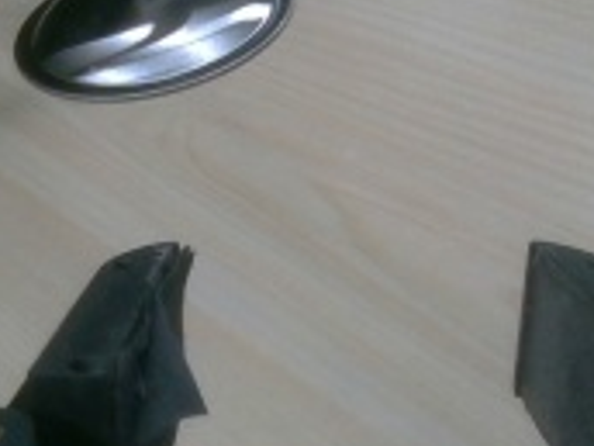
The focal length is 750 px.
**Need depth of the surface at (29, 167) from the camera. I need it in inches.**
I'd estimate 12.5 in.

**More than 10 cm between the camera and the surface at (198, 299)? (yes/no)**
Yes

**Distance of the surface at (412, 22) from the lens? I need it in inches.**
Estimated at 14.1 in.

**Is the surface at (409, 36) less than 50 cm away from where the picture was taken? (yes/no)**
Yes

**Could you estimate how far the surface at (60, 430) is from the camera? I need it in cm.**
6.9 cm.

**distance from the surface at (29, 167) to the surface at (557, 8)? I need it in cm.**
About 24.9 cm apart.

